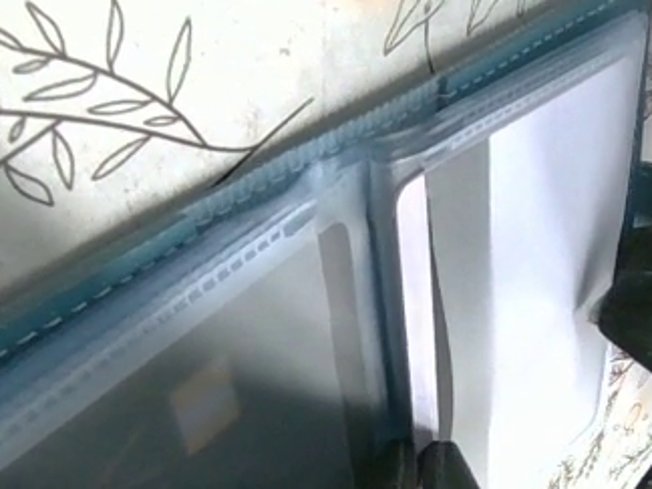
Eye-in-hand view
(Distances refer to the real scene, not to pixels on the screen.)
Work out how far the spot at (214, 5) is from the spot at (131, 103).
14 mm
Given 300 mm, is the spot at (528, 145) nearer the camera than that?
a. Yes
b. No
a. Yes
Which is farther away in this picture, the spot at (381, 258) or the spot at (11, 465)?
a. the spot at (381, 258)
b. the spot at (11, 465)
a. the spot at (381, 258)
